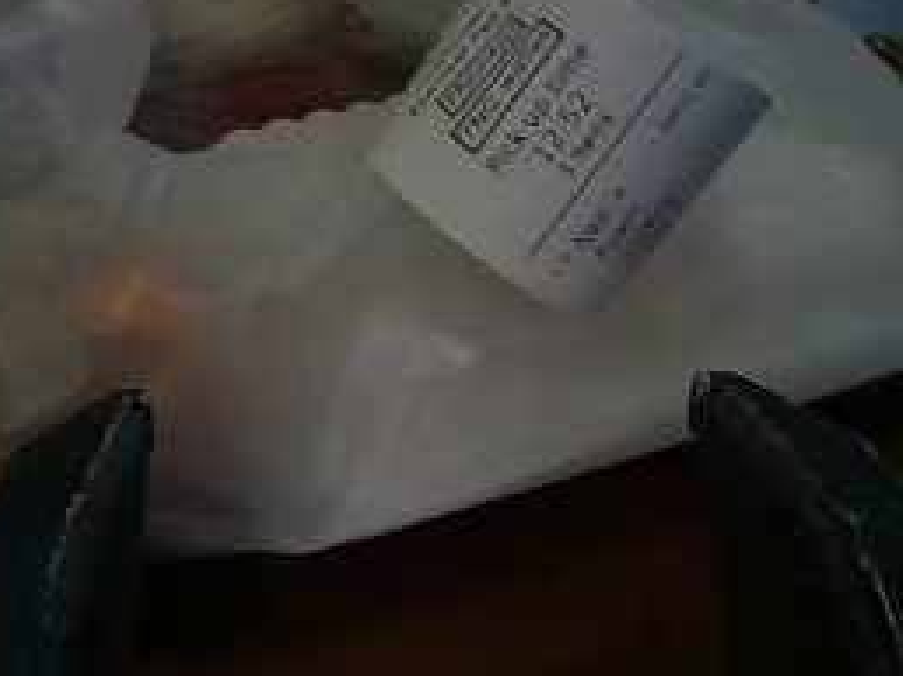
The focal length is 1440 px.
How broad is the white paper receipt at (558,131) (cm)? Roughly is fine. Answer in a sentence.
I'd say 6cm.

